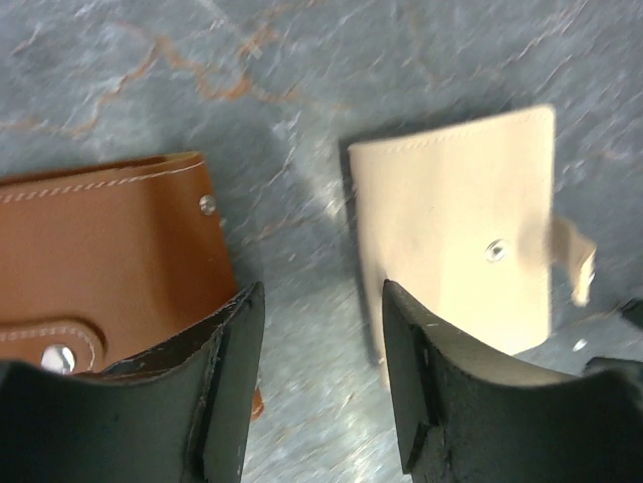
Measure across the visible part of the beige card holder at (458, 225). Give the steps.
Real span ~ 8.5 cm
Edges: (361, 264), (568, 221)
Span in pixels = sqrt((568 - 361)**2 + (264 - 221)**2) = 211 px
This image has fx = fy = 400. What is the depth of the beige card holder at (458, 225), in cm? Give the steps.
Depth = focal length * real span / span in pixels = 400 * 8.5 / 211 = 16.1 cm
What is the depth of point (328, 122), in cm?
13.9
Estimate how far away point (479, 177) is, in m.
0.144
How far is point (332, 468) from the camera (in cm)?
19.2
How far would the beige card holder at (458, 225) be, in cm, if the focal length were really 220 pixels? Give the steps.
Depth = focal length * real span / span in pixels = 220 * 8.5 / 211 = 8.9 cm
